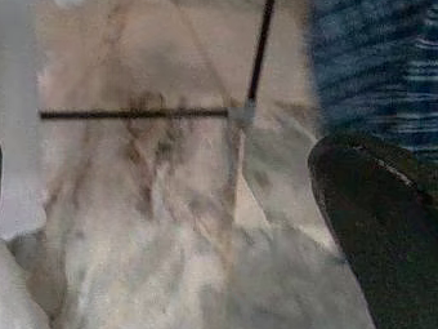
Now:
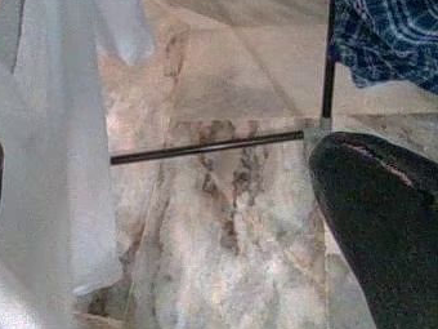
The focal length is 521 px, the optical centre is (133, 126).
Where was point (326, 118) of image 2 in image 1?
[251, 101]
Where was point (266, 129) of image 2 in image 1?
[193, 105]
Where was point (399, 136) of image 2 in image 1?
[314, 126]
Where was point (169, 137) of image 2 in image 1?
[99, 101]
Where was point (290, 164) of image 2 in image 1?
[212, 140]
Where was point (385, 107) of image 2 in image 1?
[305, 98]
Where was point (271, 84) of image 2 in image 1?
[204, 64]
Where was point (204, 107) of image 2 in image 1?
[137, 77]
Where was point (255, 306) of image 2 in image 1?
[161, 268]
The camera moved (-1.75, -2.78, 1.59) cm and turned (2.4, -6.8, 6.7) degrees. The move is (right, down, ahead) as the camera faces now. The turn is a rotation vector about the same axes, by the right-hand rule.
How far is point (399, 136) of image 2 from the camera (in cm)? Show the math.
Same point in image 1: (314, 126)
Lens distortion: small
Corrected for the turn = (314, 126) rotated by (-2.4, 6.8, -6.7) degrees = (386, 122)
Shift in y = 122 − 136 = -14 px
Pixels from centre = 122 − 126 = -4 px
Depth = (focal length × move down − pixels from centre × move ahead) / shift = (521 × (-2.78) − (-4) × 1.59) / (-14) = (-1448.38 − (-6.36)) / (-14) = -1442.02 / (-14) = 103.0 cm
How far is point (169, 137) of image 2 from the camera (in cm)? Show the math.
Same point in image 1: (99, 101)
Lens distortion: small
Corrected for the turn = (99, 101) rotated by (-2.4, 6.8, -6.7) degrees = (159, 123)
Shift in y = 123 − 137 = -14 px
Pixels from centre = 123 − 126 = -3 px
Depth = (focal length × move down − pixels from centre × move ahead) / shift = (521 × (-2.78) − (-3) × 1.59) / (-14) = (-1448.38 − (-4.77)) / (-14) = -1443.61 / (-14) = 103.1 cm
